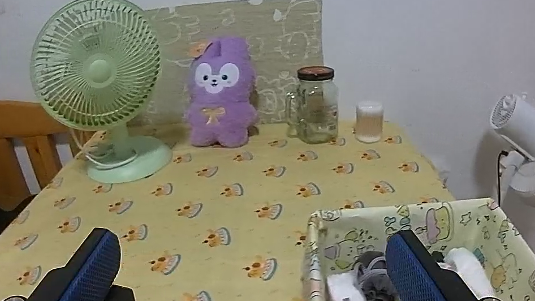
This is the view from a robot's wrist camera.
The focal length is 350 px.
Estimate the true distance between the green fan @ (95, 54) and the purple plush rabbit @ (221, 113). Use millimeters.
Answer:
275mm
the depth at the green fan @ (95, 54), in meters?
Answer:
0.461m
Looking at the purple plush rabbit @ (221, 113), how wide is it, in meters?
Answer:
0.121m
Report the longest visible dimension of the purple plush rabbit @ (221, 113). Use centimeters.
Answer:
22.1cm
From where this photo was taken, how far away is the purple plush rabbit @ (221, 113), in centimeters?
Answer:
66.6cm
